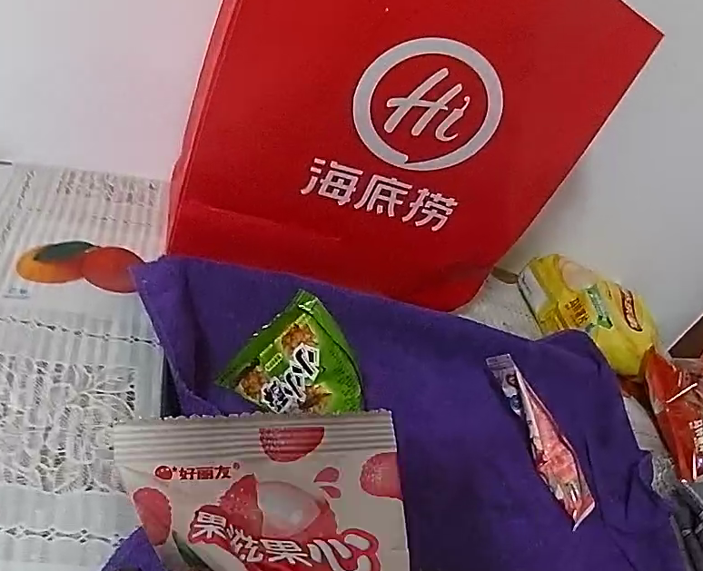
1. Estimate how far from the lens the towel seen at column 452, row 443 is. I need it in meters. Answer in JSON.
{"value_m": 0.32}
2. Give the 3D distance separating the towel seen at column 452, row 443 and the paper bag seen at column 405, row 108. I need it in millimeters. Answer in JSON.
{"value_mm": 196}
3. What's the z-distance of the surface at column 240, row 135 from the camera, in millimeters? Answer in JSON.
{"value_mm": 297}
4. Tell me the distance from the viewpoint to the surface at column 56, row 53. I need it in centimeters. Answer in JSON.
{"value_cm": 34}
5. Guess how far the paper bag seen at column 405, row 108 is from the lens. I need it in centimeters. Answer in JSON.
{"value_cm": 30}
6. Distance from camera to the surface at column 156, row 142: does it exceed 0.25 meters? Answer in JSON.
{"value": true}
